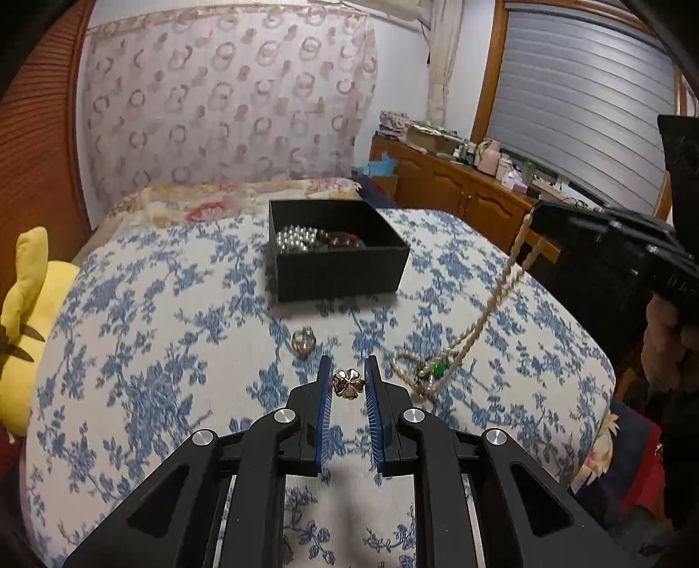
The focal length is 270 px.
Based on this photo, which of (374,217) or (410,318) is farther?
(374,217)

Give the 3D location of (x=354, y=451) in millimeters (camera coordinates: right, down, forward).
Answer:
(4, 101, 156)

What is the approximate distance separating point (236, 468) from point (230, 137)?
7.010ft

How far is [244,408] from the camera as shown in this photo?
0.166 meters

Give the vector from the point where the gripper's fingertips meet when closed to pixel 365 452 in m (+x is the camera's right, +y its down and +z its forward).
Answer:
(0.011, 0.068, 0.026)

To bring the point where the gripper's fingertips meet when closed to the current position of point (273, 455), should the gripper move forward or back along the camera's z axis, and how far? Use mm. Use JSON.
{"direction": "back", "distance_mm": 69}

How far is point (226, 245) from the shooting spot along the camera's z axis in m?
0.315

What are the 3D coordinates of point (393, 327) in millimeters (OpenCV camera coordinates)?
(42, 29, 250)

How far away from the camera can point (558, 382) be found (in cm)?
21.9

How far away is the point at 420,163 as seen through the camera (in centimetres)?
169.0

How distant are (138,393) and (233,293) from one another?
136mm

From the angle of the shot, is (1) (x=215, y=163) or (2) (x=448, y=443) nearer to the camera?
(2) (x=448, y=443)

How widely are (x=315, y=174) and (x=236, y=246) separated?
6.631ft

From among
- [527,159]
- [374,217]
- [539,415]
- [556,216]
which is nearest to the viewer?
[556,216]

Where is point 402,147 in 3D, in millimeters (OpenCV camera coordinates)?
(407, -1141, 1796)

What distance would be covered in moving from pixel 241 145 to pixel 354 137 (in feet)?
3.046

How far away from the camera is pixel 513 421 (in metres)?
0.182

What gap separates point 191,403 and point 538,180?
1.969m

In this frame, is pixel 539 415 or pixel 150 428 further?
pixel 539 415

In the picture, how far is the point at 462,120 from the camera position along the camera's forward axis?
5.464 ft

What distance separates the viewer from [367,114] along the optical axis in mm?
1886

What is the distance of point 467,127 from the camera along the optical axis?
165.6cm

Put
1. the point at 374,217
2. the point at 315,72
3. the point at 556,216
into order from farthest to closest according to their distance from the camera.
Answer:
the point at 315,72, the point at 374,217, the point at 556,216

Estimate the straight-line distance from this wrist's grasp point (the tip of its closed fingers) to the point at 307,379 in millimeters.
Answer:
76

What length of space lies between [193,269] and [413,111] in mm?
2494

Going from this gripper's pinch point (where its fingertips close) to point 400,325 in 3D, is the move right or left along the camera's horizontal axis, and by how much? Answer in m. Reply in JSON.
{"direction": "right", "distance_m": 0.049}

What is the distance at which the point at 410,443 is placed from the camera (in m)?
0.071
